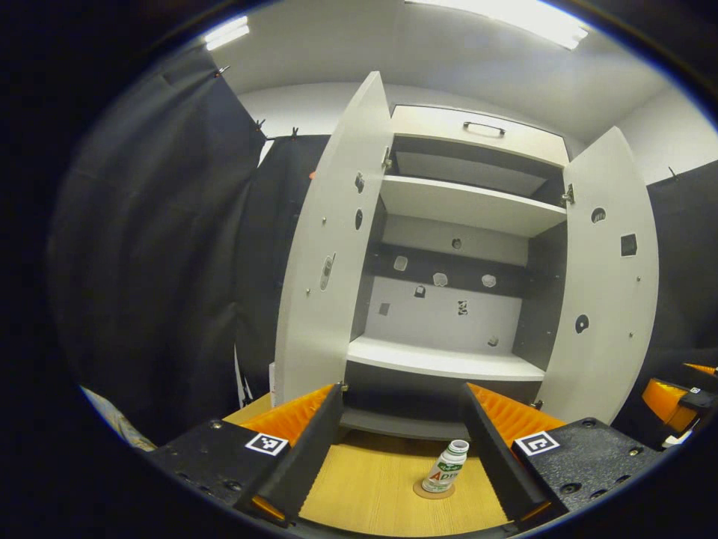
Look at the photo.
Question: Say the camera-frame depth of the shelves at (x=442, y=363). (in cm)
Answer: Approximately 48.1 centimetres.

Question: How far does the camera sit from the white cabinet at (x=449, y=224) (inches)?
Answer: Approximately 28.9 inches.

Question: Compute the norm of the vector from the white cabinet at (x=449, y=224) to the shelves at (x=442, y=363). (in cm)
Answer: Approximately 50.2 centimetres.

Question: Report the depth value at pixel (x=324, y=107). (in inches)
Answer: Approximately 42.3 inches.

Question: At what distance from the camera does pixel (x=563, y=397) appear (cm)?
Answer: Approximately 26.3 centimetres.

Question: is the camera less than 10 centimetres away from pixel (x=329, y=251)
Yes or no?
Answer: No.

